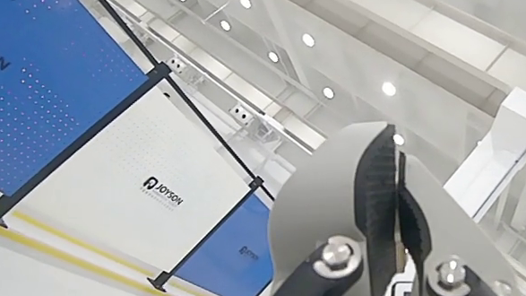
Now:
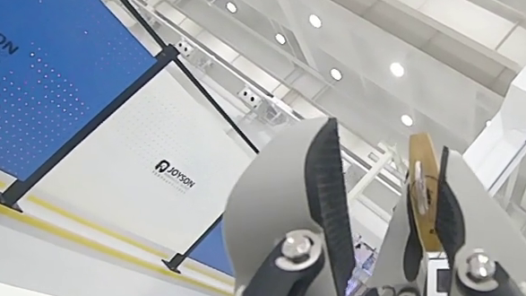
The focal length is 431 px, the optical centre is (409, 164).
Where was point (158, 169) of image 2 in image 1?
[146, 185]
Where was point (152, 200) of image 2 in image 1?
[139, 217]
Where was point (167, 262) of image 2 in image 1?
[152, 280]
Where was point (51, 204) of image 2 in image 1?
[37, 220]
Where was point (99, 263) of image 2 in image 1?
[83, 280]
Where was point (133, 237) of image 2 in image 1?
[119, 254]
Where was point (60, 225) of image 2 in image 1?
[45, 241]
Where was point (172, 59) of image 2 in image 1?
[164, 77]
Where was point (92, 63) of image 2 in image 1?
[84, 79]
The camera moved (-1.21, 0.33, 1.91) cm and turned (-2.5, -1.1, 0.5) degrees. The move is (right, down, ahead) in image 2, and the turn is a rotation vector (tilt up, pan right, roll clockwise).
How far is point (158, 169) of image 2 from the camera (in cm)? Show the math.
Same point in image 1: (146, 185)
Lens distortion: too large to triangulate
Depth ~ 277.3 cm
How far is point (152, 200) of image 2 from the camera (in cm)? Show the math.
Same point in image 1: (139, 217)
Lens distortion: too large to triangulate
Depth ~ 288.3 cm
